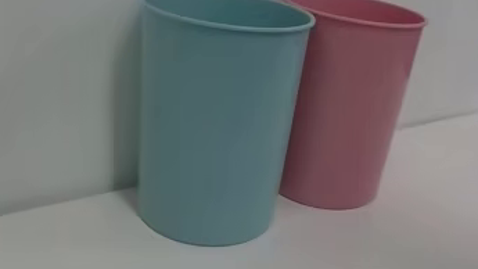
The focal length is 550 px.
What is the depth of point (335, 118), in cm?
59.4
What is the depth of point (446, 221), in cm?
65.8
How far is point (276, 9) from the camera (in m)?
0.576
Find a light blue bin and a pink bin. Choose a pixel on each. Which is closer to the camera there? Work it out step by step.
Light blue bin: at (219, 96), depth ~ 47.6 cm
Pink bin: at (358, 68), depth ~ 56.8 cm
Depths: 47.6 < 56.8
Closer: light blue bin
